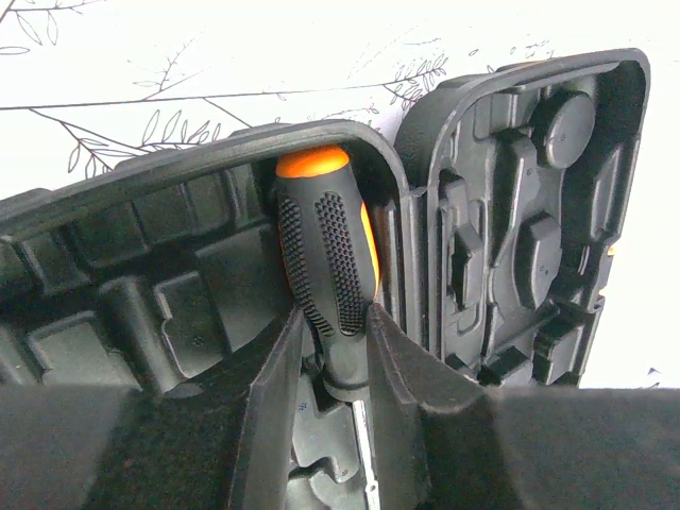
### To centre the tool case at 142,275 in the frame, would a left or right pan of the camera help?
Left

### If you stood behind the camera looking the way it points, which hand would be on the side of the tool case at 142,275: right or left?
Left

